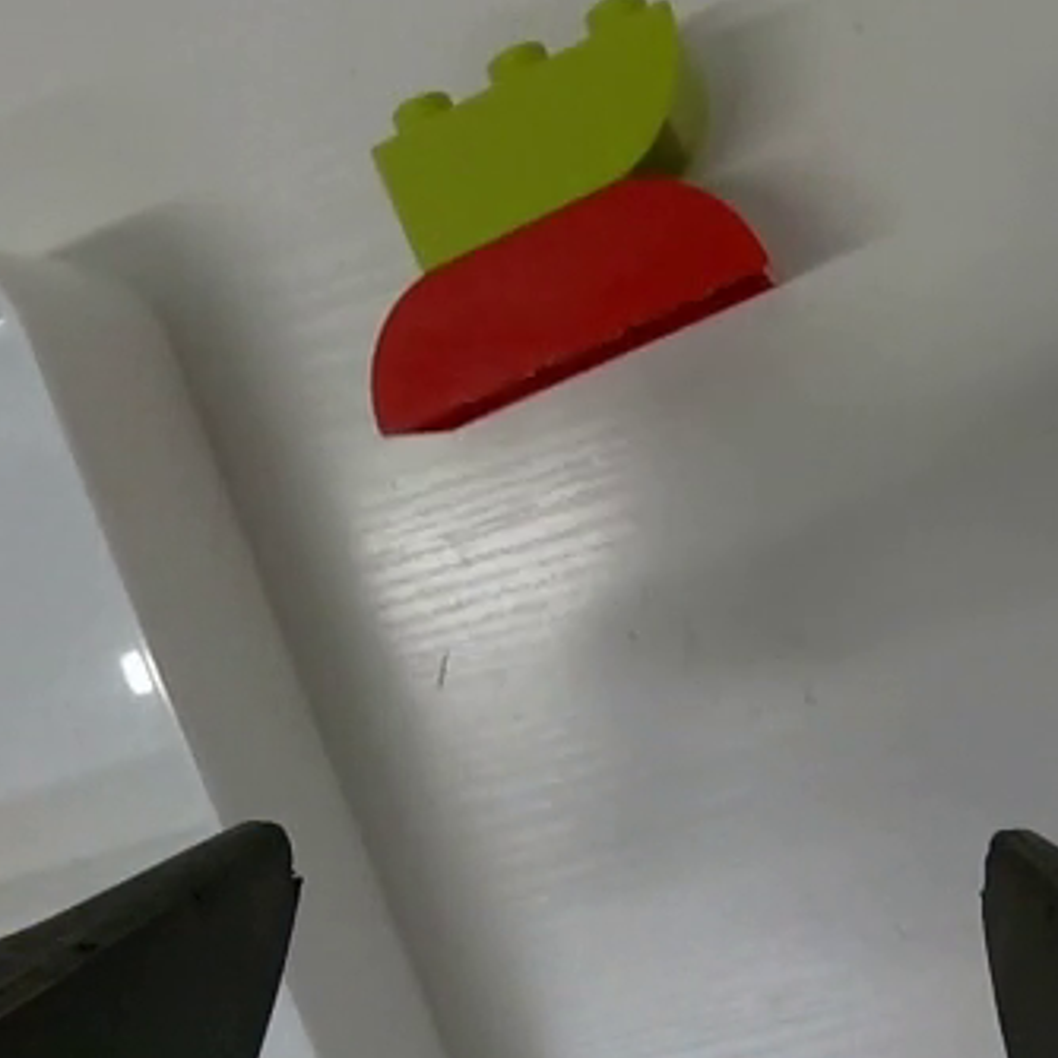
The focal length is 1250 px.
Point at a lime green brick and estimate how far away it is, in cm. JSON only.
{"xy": [600, 112], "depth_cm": 17.0}
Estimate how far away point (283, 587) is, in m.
0.225
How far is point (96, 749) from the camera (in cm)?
23.5
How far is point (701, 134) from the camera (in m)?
0.190
